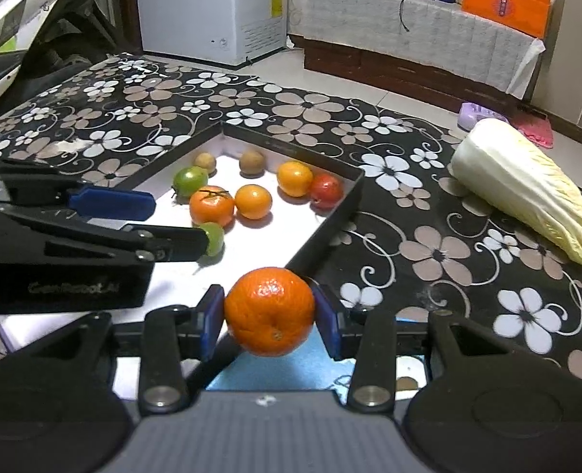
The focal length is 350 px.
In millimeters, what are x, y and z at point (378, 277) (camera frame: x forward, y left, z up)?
(289, -72, -34)

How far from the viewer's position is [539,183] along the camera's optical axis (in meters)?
0.297

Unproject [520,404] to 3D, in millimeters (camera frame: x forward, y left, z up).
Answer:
(50, -42, -31)

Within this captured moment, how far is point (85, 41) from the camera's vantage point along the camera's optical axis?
113.5cm

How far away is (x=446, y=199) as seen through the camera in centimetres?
36.5

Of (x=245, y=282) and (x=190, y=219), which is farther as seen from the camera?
(x=190, y=219)

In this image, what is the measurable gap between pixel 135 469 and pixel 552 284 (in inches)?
14.54

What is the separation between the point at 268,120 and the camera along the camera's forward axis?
18.48 inches

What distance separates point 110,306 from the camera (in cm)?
12.0

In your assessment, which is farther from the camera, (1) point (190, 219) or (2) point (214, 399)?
(1) point (190, 219)

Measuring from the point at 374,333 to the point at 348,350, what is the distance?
20mm

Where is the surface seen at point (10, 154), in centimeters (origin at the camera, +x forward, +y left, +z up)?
(40.0, 41.5, 11.3)

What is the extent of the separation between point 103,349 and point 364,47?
1841 millimetres

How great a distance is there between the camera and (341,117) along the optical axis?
48.4 cm

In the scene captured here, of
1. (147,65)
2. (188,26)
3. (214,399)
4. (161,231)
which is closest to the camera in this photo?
(214,399)

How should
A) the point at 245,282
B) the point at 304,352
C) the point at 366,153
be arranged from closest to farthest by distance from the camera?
1. the point at 245,282
2. the point at 304,352
3. the point at 366,153

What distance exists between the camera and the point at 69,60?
1070 millimetres

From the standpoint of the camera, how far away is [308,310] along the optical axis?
13.9 cm

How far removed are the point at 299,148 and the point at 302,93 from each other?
0.239m

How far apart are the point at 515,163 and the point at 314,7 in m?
1.660

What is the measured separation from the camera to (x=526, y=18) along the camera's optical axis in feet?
3.550

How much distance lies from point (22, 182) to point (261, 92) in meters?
0.450

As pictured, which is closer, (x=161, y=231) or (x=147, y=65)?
(x=161, y=231)
